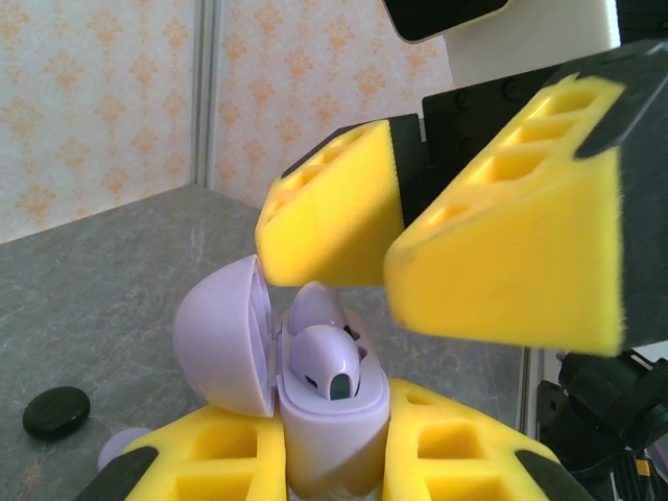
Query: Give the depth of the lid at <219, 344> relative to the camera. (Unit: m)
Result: Around 0.066 metres.
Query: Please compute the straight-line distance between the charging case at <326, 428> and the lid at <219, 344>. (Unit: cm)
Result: approx 2.2 centimetres
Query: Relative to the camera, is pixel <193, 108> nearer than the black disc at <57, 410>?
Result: no
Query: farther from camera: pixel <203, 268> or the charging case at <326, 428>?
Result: Pixel <203, 268> is farther.
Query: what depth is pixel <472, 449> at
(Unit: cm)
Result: Maybe 6.6 centimetres.
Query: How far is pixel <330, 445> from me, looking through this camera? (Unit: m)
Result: Roughly 0.066 metres from the viewpoint.
